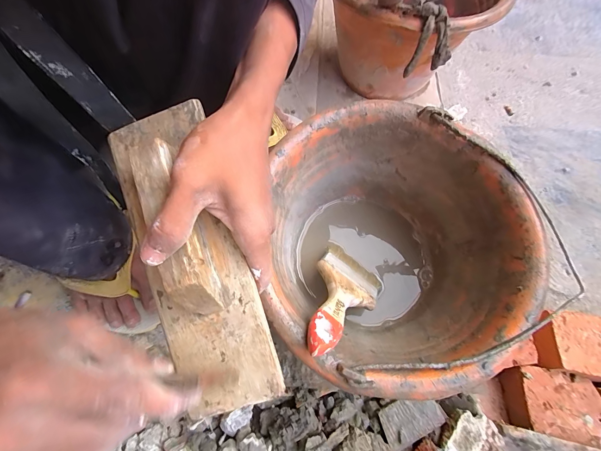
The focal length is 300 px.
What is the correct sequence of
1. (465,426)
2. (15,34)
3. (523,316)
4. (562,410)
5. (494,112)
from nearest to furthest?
(15,34)
(523,316)
(465,426)
(562,410)
(494,112)

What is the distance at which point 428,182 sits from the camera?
328mm

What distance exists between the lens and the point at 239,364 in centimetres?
19.6

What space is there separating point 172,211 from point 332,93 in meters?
0.43

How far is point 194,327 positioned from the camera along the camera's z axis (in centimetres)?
20.3

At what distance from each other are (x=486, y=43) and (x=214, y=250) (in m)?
0.98

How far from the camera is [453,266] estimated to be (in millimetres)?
324

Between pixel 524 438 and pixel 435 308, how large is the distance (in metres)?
0.19

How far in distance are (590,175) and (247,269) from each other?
859mm

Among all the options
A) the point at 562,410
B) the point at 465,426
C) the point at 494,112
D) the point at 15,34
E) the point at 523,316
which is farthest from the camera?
the point at 494,112

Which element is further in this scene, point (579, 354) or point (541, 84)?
point (541, 84)

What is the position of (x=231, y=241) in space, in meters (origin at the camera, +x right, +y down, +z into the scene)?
(-0.047, 0.011, 0.201)

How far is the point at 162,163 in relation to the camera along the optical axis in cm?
18.3

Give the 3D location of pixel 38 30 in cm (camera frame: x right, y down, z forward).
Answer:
(-17.3, -12.9, 19.6)

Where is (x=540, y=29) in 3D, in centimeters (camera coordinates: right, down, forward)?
(68.7, -56.0, 84.9)

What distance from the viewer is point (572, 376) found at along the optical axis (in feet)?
1.28

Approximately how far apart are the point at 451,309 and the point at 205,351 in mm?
232

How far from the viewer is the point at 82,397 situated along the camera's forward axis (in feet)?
0.43

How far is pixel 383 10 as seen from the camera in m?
0.34

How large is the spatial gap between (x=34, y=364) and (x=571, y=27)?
1330 millimetres

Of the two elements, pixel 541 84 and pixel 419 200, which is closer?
pixel 419 200

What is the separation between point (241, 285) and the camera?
0.652ft

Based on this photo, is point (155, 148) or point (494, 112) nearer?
point (155, 148)
